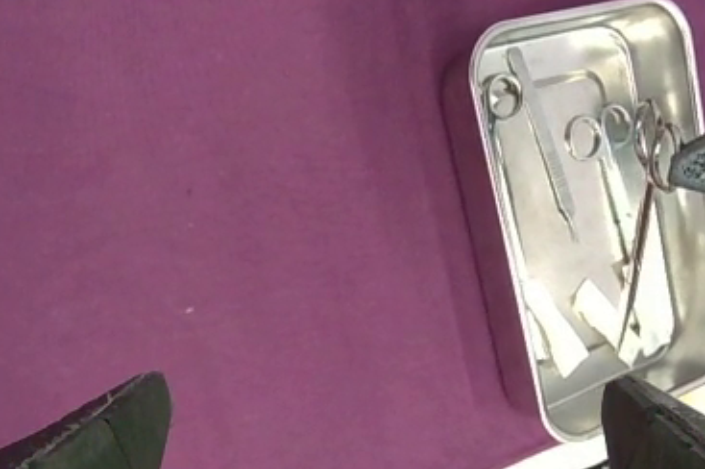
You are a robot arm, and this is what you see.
If the gripper moves 21 centimetres in the direction it points, is it still short of the tray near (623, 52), or not?
A) No B) Yes
B)
If the gripper moves 50 centimetres in the direction it points, is it still short of the cloth near (100, 125), or not?
A) No B) Yes
A)
Operator question: is the tray on the right of the gripper?
A) Yes B) No
A)
Left/right offset of the cloth near (100, 125) with respect to the end effector?
A) right 13.5 centimetres B) left 13.5 centimetres
B)
